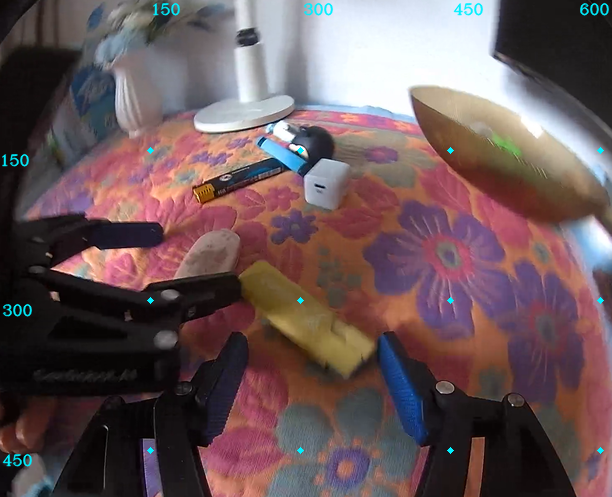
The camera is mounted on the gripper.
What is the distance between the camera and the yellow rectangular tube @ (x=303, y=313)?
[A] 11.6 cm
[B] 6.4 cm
[A] 11.6 cm
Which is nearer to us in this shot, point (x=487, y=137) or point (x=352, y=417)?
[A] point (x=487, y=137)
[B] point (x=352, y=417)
[B] point (x=352, y=417)
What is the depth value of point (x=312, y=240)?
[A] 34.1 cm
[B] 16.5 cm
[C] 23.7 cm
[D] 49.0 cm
[B] 16.5 cm
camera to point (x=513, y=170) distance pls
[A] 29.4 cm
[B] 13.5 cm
[B] 13.5 cm
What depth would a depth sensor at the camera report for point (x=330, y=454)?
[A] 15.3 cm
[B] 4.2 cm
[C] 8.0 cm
[C] 8.0 cm
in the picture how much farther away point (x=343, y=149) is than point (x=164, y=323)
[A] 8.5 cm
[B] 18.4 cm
[B] 18.4 cm
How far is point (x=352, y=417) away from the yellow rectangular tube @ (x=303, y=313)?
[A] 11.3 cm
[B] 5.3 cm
[B] 5.3 cm
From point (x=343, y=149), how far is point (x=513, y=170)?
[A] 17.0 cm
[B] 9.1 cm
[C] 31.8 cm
[A] 17.0 cm
